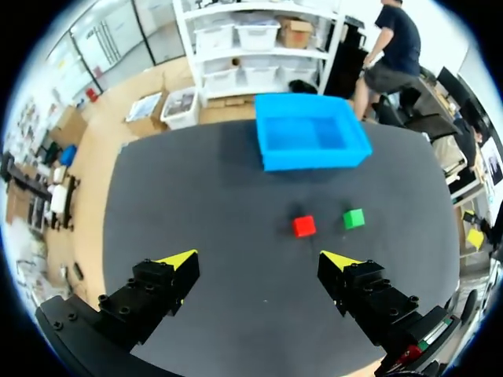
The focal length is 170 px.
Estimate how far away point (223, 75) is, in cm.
108.6
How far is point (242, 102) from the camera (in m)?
1.350
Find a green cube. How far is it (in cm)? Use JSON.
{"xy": [354, 218], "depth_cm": 26.9}
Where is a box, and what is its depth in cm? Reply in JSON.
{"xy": [310, 140], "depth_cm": 36.0}
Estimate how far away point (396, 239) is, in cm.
27.7
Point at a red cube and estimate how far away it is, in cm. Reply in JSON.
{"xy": [305, 226], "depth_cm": 26.4}
